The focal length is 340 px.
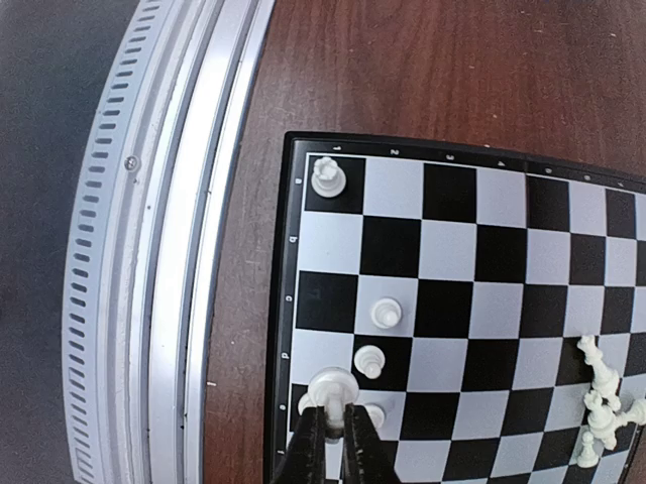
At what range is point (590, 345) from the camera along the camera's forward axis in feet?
0.51

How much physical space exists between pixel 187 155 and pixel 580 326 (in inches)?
10.70

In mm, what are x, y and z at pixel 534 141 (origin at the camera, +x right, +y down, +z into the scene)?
(136, -64, 192)

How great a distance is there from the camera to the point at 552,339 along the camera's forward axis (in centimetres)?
16.7

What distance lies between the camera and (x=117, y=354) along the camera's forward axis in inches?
7.85

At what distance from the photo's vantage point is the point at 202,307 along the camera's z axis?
19.9cm

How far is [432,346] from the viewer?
0.565ft

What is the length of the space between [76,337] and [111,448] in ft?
0.30

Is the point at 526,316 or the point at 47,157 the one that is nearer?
the point at 526,316

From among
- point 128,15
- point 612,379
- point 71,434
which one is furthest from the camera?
point 128,15

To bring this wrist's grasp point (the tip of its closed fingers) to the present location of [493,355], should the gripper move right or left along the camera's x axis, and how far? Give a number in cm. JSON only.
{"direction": "right", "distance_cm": 9.1}

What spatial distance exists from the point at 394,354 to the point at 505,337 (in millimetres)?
65

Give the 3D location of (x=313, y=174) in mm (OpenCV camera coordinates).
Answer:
(-8, -34, 178)

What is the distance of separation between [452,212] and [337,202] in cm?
6.3

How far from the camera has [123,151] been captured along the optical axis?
0.680 ft

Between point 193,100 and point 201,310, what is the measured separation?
14.0cm

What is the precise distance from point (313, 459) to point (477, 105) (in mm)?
213

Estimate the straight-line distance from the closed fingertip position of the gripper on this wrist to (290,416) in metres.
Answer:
0.10

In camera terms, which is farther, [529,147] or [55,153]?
[55,153]

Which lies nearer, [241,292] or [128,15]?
[241,292]

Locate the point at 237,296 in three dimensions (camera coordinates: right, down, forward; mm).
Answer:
(-54, 34, 199)

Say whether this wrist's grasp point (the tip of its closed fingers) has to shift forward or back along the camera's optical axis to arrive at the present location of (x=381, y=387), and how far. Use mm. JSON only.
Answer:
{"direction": "forward", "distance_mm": 80}

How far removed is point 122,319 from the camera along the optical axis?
0.20 meters

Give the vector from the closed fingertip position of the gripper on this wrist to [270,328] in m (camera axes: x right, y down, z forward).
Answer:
(-0.033, -0.006, 0.088)

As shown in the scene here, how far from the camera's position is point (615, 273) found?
0.545 feet

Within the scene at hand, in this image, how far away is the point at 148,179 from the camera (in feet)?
0.67

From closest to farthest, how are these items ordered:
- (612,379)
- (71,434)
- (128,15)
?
(612,379)
(71,434)
(128,15)
